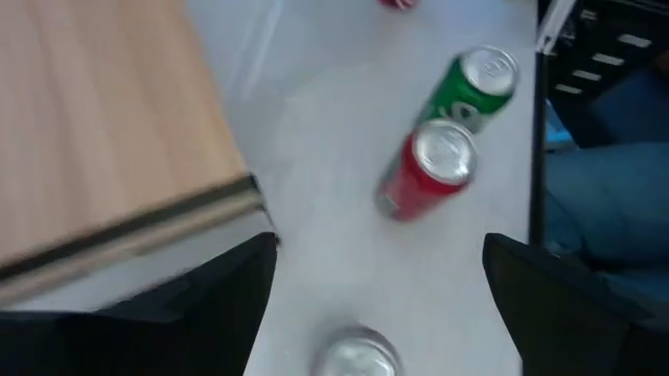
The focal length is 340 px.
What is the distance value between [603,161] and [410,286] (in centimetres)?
35.0

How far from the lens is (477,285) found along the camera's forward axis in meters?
0.356

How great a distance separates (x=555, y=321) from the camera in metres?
0.071

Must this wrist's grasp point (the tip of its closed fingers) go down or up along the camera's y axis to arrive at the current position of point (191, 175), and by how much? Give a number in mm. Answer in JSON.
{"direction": "up", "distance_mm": 29}

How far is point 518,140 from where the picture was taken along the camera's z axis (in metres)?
0.417

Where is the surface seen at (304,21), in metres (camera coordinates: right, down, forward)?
(-0.043, -0.222, 0.439)

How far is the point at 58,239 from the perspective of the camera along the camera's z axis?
19.2cm

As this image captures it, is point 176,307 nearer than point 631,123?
Yes

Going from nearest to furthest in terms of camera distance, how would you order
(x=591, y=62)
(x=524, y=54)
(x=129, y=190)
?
(x=129, y=190), (x=524, y=54), (x=591, y=62)

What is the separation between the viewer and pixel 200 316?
0.217 ft

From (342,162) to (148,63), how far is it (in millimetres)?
211

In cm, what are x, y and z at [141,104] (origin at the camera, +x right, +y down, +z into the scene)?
(-13.2, -5.8, 22.5)

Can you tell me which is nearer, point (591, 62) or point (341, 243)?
point (341, 243)

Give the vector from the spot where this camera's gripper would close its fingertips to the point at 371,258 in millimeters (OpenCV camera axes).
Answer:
(25, 51, 244)

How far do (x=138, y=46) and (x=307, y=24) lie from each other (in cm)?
25.3

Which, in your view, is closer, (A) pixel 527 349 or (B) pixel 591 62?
(A) pixel 527 349

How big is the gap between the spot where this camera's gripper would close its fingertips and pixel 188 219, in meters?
0.111

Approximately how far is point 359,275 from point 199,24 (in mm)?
361

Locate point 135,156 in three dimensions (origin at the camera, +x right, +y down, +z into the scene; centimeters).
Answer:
(-12.9, -2.3, 21.4)

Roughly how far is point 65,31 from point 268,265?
0.838 feet

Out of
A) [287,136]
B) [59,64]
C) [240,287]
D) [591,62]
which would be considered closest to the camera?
[240,287]

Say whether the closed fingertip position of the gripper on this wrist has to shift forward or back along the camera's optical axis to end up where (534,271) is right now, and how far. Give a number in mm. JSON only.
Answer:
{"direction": "back", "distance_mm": 32}

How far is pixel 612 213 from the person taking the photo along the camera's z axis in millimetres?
456

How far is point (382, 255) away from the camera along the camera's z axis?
0.356 m

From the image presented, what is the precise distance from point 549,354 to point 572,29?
0.643 meters

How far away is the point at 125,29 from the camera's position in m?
0.241

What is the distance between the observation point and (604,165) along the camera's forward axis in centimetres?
46.5
